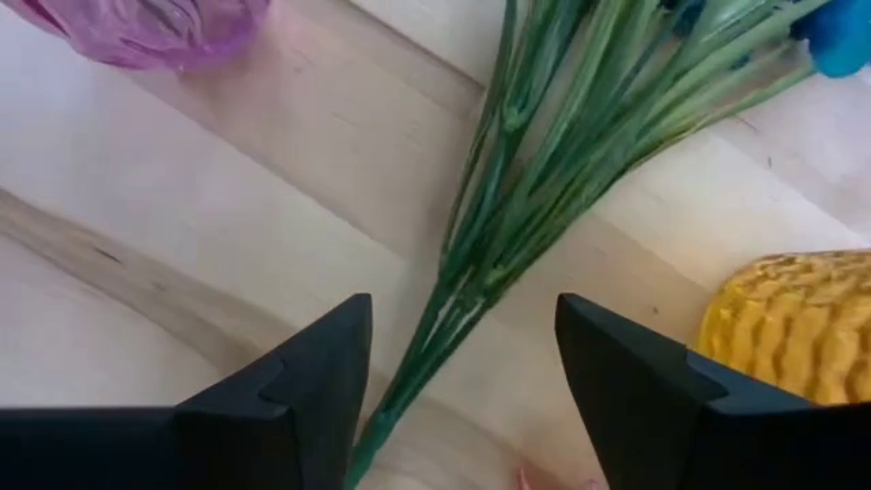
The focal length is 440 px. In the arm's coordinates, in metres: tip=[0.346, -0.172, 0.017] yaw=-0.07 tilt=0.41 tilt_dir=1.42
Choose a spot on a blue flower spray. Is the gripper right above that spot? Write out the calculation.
Blue flower spray: pixel (517, 232)
Spot straight below the gripper: (465, 306)
Offset right in the picture ≈ 0.014 m
Offset up in the picture ≈ 0.022 m
Picture right, in the arm's axes = (cos(yaw), sin(yaw)) = (cos(-0.07), sin(-0.07)) = (0.998, -0.070)
Picture up, in the arm's axes = (-sin(yaw), cos(yaw)) = (0.070, 0.998)
Move = offset right × picture right + offset up × picture up = 0.014 × (0.998, -0.070) + 0.022 × (0.070, 0.998) = (0.016, 0.021) m
New position = tip + move = (0.346, -0.172) + (0.016, 0.021) = (0.362, -0.151) m
Distance to move = √(0.016² + 0.021²) = 0.026 m
Lined up (within 0.02 m)? 0.026 ≥ 0.02, so no
